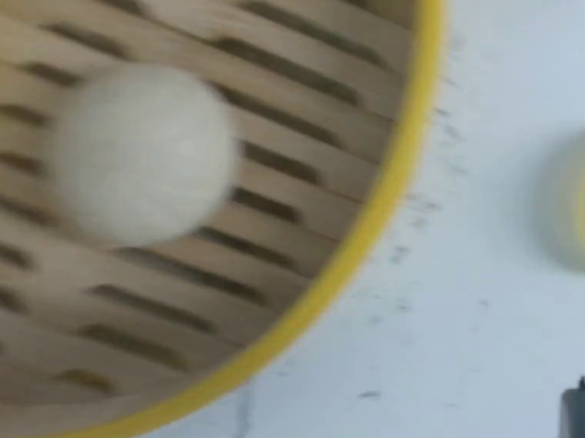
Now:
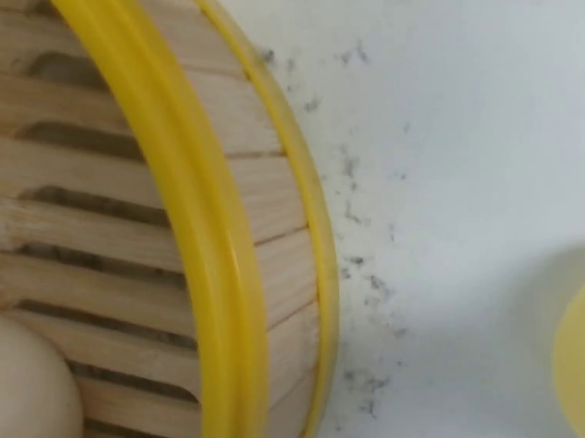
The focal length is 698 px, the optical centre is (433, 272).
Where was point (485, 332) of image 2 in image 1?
[523, 179]
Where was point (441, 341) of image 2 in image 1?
[490, 182]
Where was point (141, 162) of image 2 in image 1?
out of view
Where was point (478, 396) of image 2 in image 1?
[508, 225]
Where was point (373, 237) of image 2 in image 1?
[458, 98]
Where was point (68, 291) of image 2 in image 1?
[250, 80]
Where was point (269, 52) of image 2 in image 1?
out of view
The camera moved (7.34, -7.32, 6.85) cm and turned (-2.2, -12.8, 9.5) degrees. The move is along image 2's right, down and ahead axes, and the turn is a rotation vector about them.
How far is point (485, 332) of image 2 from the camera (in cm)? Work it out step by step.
In image 1: (523, 179)
Lens distortion: small
Corrected for the turn = (523, 179) rotated by (2.2, 12.8, -9.5) degrees = (669, 118)
Parallax in y = 118 − 332 = -214 px
Pixels from centre = 118 − 272 = -154 px
Depth = (focal length × move down − pixels from centre × move ahead) / parallax = (698 × (-7.32) − (-154) × 6.85) / (-214) = (-5109.36 − (-1054.9)) / (-214) = -4054.46 / (-214) = 18.9 cm
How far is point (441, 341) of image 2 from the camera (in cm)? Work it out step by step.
In image 1: (490, 182)
Lens distortion: small
Corrected for the turn = (490, 182) rotated by (2.2, 12.8, -9.5) degrees = (634, 128)
Parallax in y = 128 − 341 = -213 px
Pixels from centre = 128 − 272 = -144 px
Depth = (focal length × move down − pixels from centre × move ahead) / parallax = (698 × (-7.32) − (-144) × 6.85) / (-213) = (-5109.36 − (-986.4)) / (-213) = -4122.96 / (-213) = 19.4 cm
